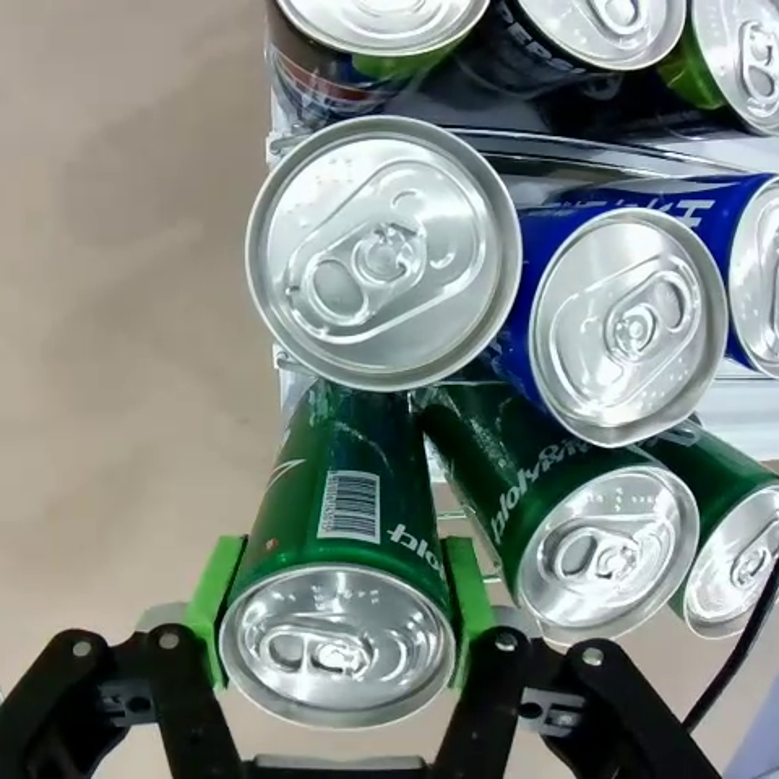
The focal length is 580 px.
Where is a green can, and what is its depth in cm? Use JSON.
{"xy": [341, 568], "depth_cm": 10.1}
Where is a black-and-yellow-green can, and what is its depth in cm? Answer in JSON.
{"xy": [364, 43], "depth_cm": 10.7}
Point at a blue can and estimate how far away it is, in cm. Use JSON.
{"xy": [617, 317], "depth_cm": 11.0}
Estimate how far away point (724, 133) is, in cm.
12.8
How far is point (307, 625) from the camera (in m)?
0.10
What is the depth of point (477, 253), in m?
0.10
